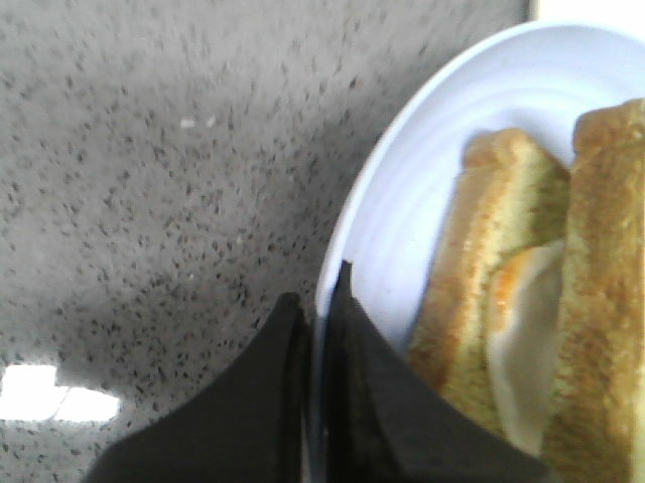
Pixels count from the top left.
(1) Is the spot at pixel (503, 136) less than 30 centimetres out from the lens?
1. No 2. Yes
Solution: 2.
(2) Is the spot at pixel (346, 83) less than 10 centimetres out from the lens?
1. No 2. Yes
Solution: 1.
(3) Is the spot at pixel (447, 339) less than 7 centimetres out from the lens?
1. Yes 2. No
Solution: 2.
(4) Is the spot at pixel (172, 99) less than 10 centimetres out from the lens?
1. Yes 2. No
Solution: 2.
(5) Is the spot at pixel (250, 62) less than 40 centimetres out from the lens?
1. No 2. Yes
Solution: 2.
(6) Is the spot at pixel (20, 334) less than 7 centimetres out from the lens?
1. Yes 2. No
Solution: 2.
